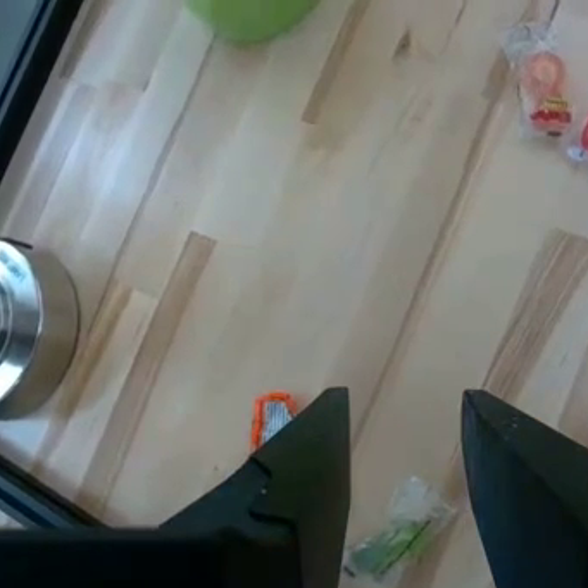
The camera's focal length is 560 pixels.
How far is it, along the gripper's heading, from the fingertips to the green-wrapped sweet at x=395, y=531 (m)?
Around 0.16 metres.
